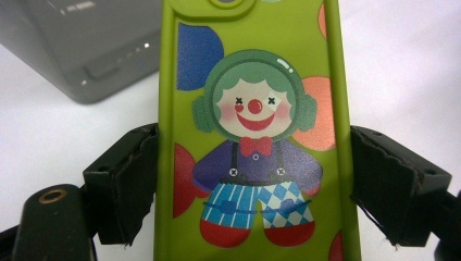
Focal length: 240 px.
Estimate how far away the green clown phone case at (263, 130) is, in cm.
8.7
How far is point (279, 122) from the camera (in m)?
0.088
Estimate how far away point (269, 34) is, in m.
0.094
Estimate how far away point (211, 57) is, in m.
0.092
